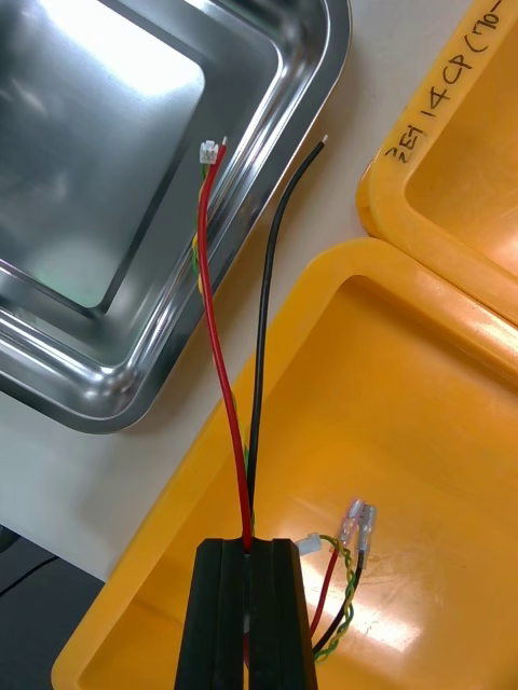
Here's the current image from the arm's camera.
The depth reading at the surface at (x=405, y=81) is 210 mm.
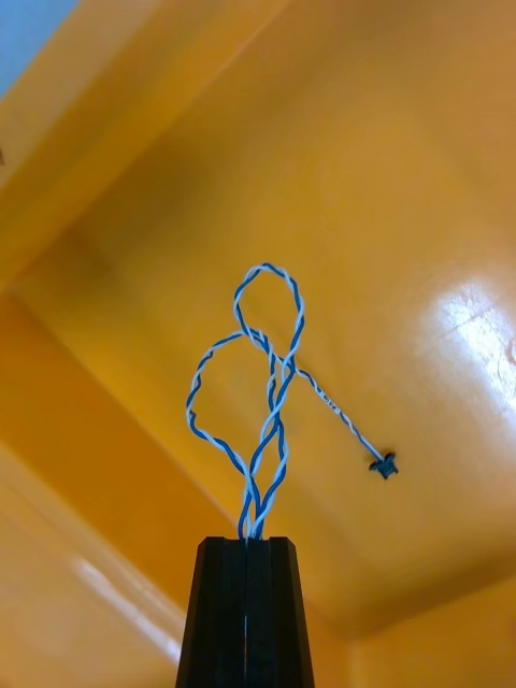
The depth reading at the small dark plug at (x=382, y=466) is 225 mm.
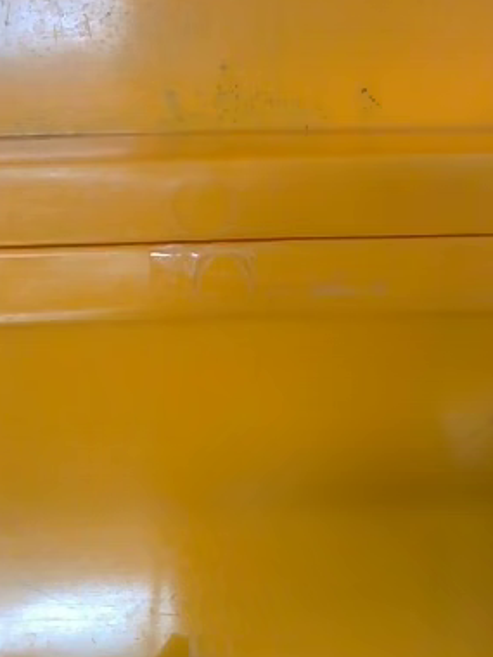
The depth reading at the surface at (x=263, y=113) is 188 mm.
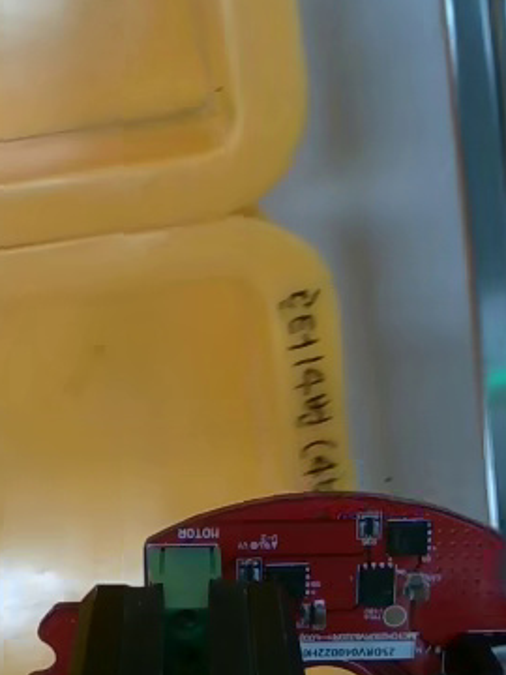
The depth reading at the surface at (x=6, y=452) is 260 mm.
